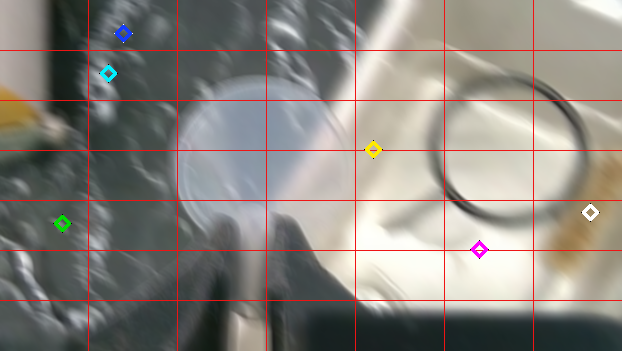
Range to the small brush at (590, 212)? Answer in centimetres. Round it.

Approx. 42 cm

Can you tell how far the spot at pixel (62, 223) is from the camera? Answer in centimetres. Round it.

Approx. 46 cm

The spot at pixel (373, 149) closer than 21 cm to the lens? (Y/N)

N

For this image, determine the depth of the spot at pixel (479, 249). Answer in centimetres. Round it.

Approx. 43 cm

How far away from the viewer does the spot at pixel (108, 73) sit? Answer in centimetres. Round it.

Approx. 48 cm

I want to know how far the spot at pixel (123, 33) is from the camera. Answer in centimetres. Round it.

Approx. 48 cm

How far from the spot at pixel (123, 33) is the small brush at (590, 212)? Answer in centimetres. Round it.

Approx. 39 cm

